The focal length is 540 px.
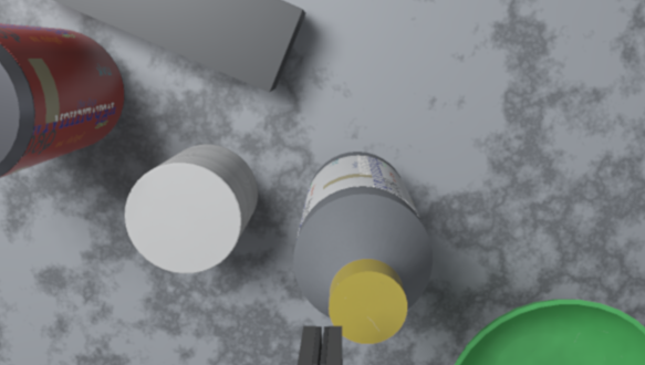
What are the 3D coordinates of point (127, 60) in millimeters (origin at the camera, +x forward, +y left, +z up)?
(344, 121, 76)

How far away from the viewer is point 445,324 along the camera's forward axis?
0.379 meters

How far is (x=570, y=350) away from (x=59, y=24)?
0.400 m

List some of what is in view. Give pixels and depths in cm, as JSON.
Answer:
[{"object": "bottle", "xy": [362, 247], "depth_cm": 22.6}, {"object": "cylinder", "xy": [191, 208], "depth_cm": 30.1}]

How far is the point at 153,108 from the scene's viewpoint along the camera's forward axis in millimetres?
351

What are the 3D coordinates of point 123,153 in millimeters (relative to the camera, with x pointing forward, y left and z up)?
(358, 128, 19)

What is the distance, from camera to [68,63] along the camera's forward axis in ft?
0.930

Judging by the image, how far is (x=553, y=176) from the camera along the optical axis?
0.352m

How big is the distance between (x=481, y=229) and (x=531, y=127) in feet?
0.246

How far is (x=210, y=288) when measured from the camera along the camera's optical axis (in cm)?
37.8

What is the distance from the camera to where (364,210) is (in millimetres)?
240

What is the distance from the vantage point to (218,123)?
352mm

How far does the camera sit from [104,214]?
368mm
